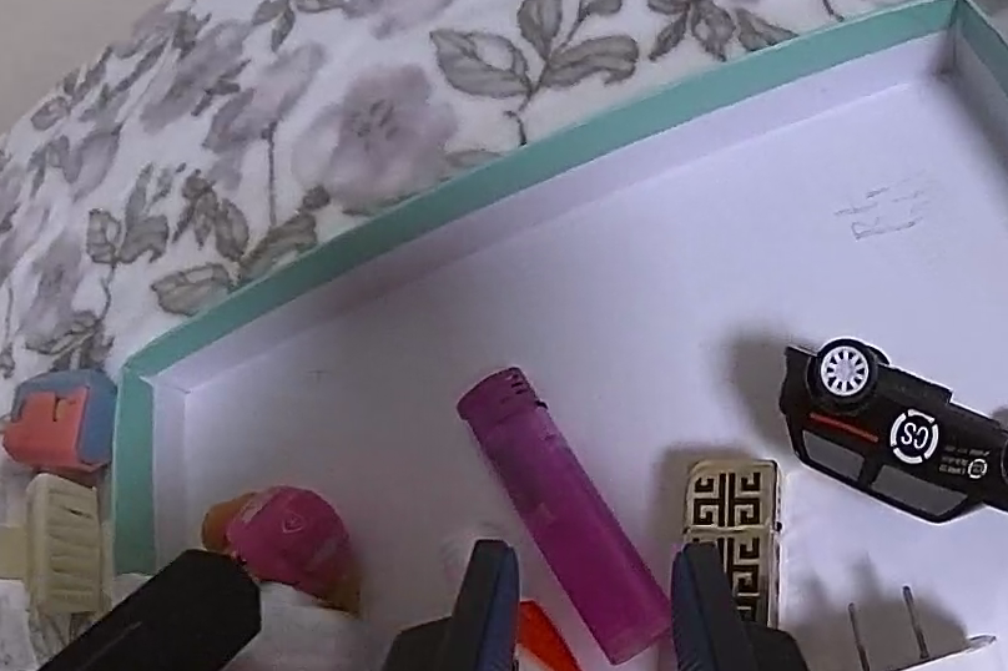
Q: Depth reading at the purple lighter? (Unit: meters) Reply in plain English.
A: Measured from the camera, the purple lighter is 0.169 m away.
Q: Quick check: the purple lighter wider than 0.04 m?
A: No.
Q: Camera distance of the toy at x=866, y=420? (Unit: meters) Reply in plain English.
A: From the viewpoint of this photo, the toy at x=866, y=420 is 0.145 m away.
